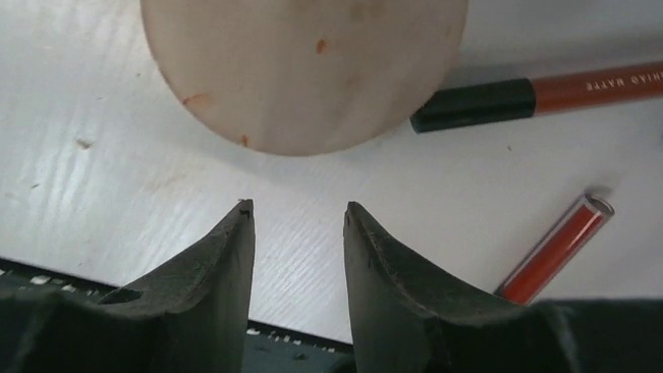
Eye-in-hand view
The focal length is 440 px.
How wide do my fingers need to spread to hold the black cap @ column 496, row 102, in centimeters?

around 1.3 cm

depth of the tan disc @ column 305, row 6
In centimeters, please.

around 11.6 cm

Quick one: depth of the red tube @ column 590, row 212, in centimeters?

around 18.5 cm

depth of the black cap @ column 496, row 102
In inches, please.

around 5.6 in

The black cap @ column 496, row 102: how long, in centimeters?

around 4.0 cm

